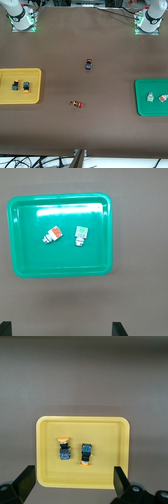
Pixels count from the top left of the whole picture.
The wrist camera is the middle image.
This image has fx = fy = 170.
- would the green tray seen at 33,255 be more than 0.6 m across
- No.
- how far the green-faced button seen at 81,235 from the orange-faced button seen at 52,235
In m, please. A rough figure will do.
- About 0.09 m.
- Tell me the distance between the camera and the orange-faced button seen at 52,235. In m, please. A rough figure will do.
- About 0.54 m.
